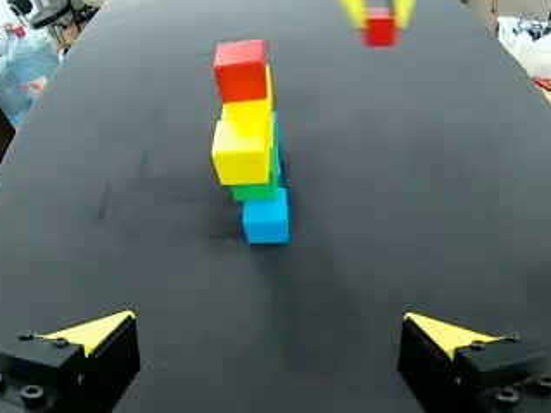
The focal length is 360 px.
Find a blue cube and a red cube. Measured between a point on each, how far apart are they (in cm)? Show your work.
Blue cube: pixel (263, 216), depth ~ 24.9 cm
Red cube: pixel (240, 61), depth ~ 21.4 cm
Offset in the image plane ~ 9.9 cm
Depth offset = 24.9 - 21.4 = 3.5 cm
Total distance = sqrt(offset in the image plane**2 + depth offset**2) = sqrt(9.9**2 + 3.5**2) = 10.5 cm
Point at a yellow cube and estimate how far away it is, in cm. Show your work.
Position in the image: (240, 156)
Opposite edges: (211, 152), (270, 150)
Apparent size = sqrt((270 - 211)**2 + (152 - 150)**2) = 59 px
Actual size ~ 3.4 cm
Distance = focal length * actual size / apparent size = 360 * 3.4 / 59 = 20.7 cm
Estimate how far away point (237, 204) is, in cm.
29.5
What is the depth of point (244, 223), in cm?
24.9
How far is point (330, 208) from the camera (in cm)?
28.4
